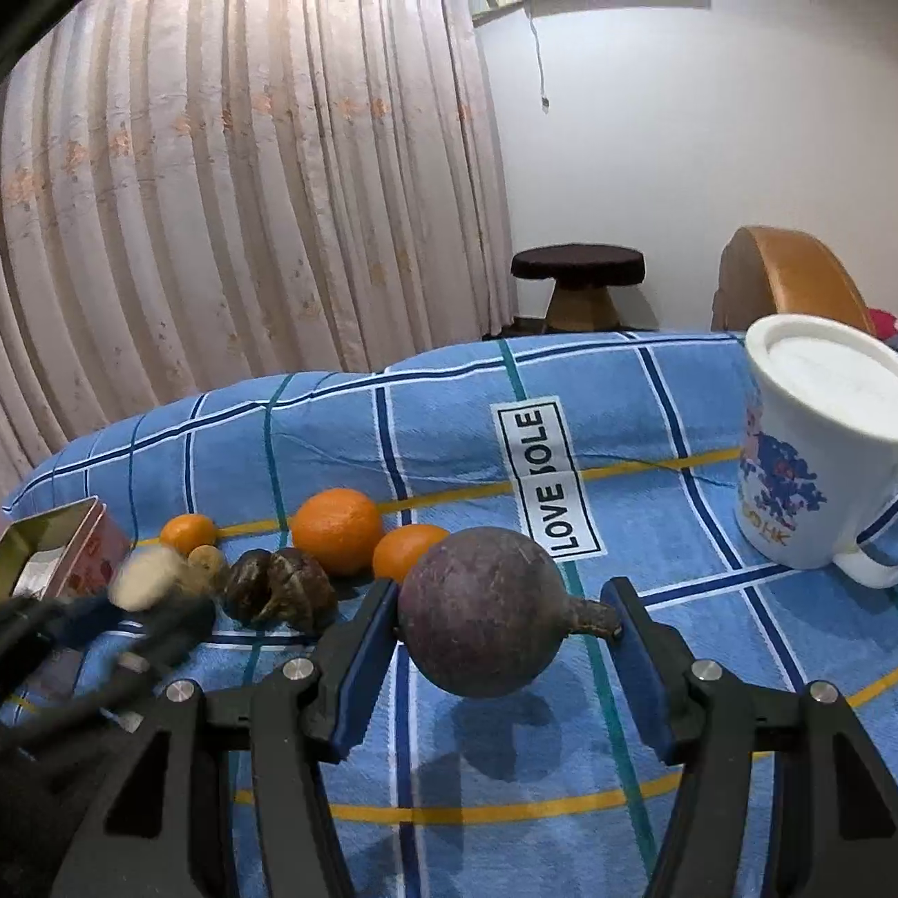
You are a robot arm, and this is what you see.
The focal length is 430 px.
To fit around the purple round fruit, the fingers should spread four centimetres.
The direct distance between the purple round fruit at [484, 608] and the blue checked bed cover at [736, 622] works out to thirteen centimetres.
The blue checked bed cover lies at roughly fifteen centimetres from the camera.
